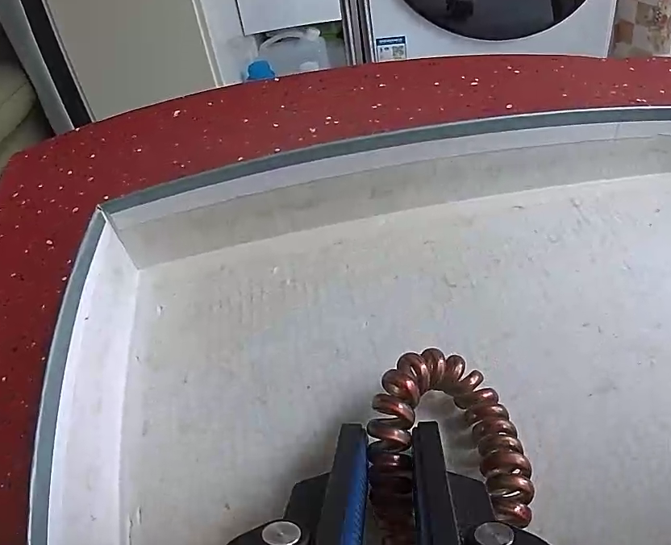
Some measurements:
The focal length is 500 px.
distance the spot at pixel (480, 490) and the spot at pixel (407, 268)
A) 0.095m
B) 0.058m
A) 0.095m
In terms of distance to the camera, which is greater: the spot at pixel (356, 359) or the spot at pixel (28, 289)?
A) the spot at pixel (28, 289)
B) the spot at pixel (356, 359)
A) the spot at pixel (28, 289)
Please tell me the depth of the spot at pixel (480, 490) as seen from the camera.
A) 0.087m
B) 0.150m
A) 0.087m
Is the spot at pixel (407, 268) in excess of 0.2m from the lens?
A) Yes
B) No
B) No
